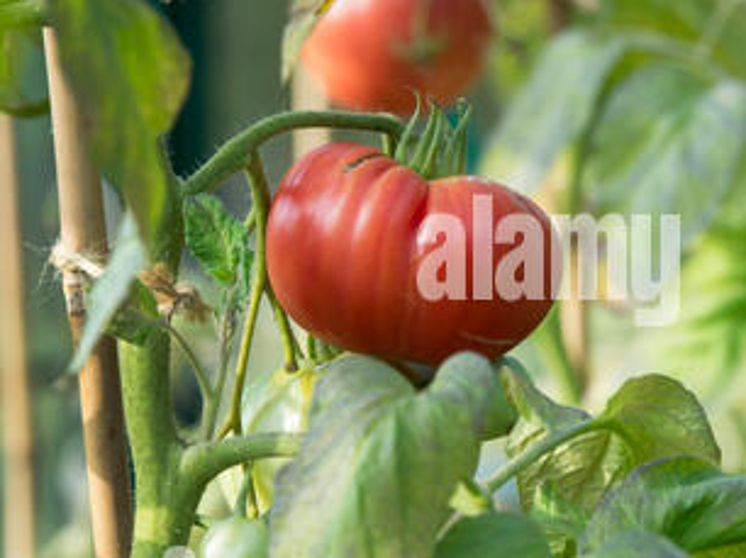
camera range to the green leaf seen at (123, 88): 59.6 centimeters
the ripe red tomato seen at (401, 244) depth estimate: 70.6 centimeters
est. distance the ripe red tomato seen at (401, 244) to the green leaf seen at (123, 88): 13.5 centimeters
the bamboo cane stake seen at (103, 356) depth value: 70.7 centimeters
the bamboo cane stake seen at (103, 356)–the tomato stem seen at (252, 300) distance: 5.3 centimeters
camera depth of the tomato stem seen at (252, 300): 73.0 centimeters
